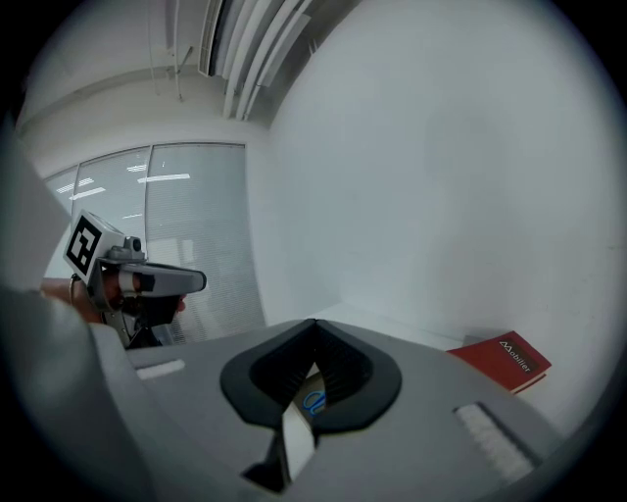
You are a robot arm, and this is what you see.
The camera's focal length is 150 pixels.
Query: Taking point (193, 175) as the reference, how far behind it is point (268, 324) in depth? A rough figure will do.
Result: 39cm farther.
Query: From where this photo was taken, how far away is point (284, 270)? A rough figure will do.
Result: Roughly 149cm.
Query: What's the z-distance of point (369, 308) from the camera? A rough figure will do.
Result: The depth is 66cm.
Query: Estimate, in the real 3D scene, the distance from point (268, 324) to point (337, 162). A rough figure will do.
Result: Around 169cm, point to point.
